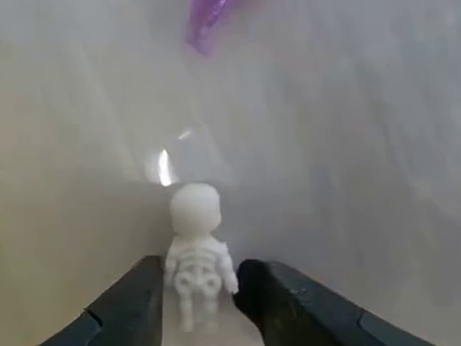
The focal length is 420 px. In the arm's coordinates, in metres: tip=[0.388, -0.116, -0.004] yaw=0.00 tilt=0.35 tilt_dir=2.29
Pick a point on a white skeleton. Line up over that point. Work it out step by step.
White skeleton: pixel (196, 253)
Spot straight below the gripper: (221, 280)
Gap right in the image ≈ -0.004 m
Gap up in the image ≈ 0.009 m
Image right, in the arm's axes = (cos(yaw), sin(yaw)) = (cos(0.00), sin(0.00)) = (1.000, 0.000)
Image up, in the arm's axes = (-sin(yaw), cos(yaw)) = (0.000, 1.000)
Move = gap right × image right + gap up × image up = -0.004 × (1.000, 0.000) + 0.009 × (0.000, 1.000) = (-0.004, 0.009) m
Target = tip + move = (0.388, -0.116) + (-0.004, 0.009) = (0.384, -0.107) m
Distance to move = √((-0.004)² + 0.009²) = 0.010 m
Lined up already (within 0.02 m)? 0.010 < 0.02, so yes
